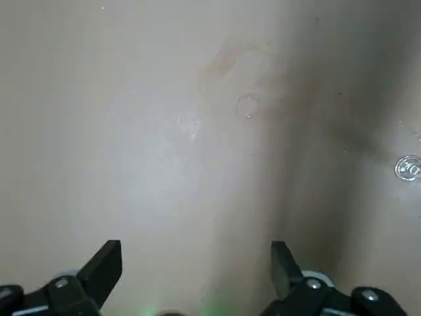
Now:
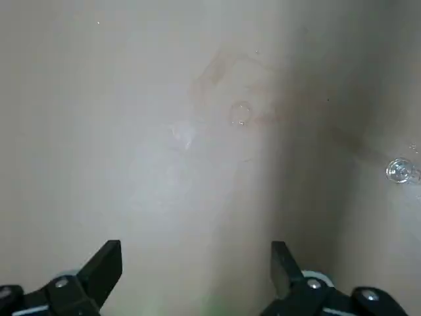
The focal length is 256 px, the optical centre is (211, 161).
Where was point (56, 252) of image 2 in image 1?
[56, 243]
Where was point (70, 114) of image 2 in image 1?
[70, 104]
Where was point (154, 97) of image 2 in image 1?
[158, 87]
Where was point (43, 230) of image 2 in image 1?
[43, 221]
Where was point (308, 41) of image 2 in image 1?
[320, 32]
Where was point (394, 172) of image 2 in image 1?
[403, 169]
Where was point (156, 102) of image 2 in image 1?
[160, 92]
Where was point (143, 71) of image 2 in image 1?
[147, 60]
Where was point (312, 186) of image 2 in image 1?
[318, 182]
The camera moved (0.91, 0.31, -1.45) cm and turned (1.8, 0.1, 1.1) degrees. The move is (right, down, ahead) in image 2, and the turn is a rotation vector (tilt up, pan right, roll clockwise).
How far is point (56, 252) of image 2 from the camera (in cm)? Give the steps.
Same point in image 1: (56, 243)
Lens distortion: small
With the camera's turn undone = (56, 243) rotated by (-1.8, -0.1, -1.1) degrees = (55, 255)
Parallax in y = 255 - 252 = 3 px, too small to triangulate
Depth by eye ~ 67.8 cm
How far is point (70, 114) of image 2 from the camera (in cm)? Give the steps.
Same point in image 1: (70, 104)
Lens distortion: small
With the camera's turn undone = (70, 104) rotated by (-1.8, -0.1, -1.1) degrees = (69, 115)
Parallax in x = 69 - 70 = -1 px, too small to triangulate
Depth by eye ~ 60.9 cm
